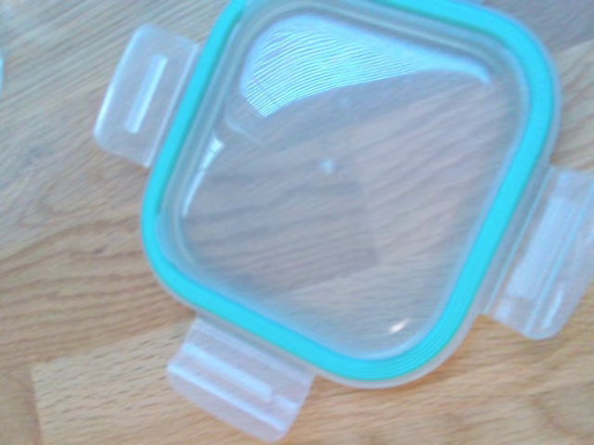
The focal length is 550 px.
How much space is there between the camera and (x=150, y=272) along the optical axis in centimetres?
21.7

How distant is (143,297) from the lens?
218mm

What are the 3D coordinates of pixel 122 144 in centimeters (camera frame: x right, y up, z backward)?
(-7.3, 3.3, -22.3)

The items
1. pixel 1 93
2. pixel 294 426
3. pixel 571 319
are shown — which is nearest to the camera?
pixel 571 319

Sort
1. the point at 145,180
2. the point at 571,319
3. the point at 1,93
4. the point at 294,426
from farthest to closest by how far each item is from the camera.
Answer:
the point at 1,93
the point at 145,180
the point at 294,426
the point at 571,319

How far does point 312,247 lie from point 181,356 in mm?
64

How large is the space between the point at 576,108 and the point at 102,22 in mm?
185

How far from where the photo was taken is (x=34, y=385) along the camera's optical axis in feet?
0.753

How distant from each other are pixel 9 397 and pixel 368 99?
0.189 metres

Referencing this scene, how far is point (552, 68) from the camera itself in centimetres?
18.1

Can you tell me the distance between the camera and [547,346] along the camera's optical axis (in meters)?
0.176

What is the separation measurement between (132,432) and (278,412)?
63 mm

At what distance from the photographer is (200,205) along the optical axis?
0.213 m

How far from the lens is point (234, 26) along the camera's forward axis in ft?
0.700

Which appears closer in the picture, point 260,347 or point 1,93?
point 260,347

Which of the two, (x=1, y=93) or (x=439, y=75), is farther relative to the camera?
(x=1, y=93)

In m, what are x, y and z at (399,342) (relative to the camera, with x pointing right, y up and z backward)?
(0.032, -0.039, -0.186)

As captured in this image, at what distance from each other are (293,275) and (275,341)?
2.4 cm

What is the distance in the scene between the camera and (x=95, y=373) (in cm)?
22.1

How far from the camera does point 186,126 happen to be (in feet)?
0.702

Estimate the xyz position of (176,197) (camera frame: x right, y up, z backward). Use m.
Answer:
(-0.050, 0.011, -0.216)

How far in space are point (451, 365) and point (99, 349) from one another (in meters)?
0.135
